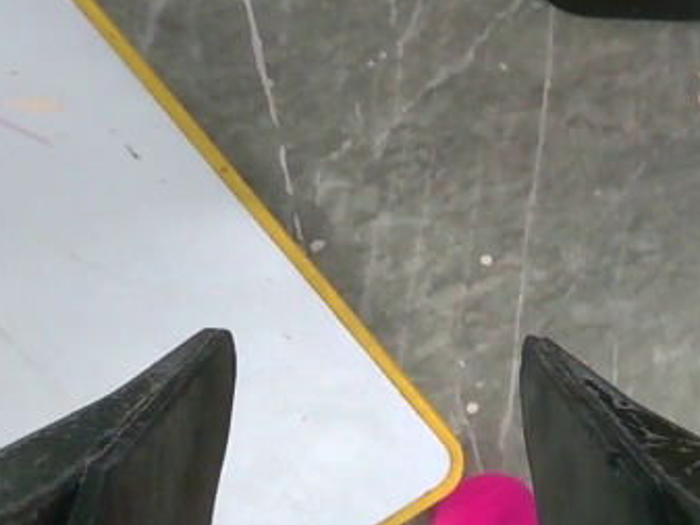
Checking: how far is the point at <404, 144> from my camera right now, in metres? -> 0.515 metres
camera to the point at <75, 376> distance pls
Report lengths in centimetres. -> 37.9 centimetres
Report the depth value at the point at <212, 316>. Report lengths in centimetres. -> 36.0 centimetres
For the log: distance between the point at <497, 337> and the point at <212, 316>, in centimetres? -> 22.5 centimetres
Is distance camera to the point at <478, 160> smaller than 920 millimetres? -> yes
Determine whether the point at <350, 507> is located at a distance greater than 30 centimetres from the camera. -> yes
